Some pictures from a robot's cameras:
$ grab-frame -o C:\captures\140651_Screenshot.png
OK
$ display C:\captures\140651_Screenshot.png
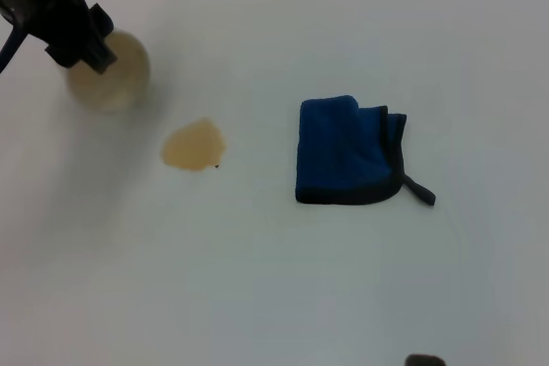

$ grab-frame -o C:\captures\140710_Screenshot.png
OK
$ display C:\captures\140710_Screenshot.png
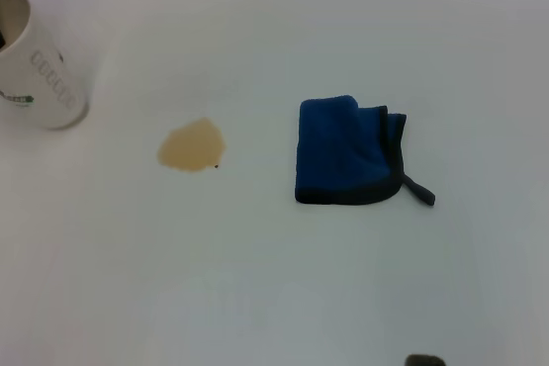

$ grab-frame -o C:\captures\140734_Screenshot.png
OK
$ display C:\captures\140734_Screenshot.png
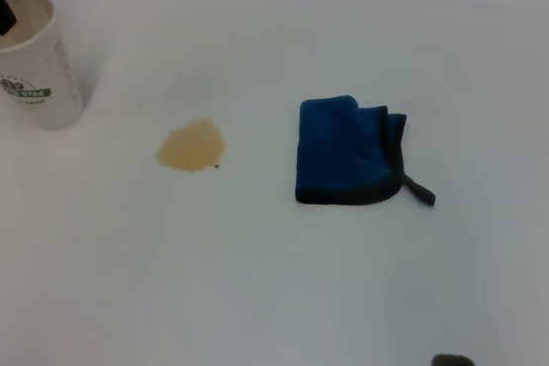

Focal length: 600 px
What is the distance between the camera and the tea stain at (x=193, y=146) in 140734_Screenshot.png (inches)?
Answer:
24.2 inches
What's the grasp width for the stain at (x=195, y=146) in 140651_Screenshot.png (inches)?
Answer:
2.5 inches
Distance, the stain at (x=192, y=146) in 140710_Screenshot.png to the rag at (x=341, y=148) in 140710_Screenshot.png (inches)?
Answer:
6.0 inches
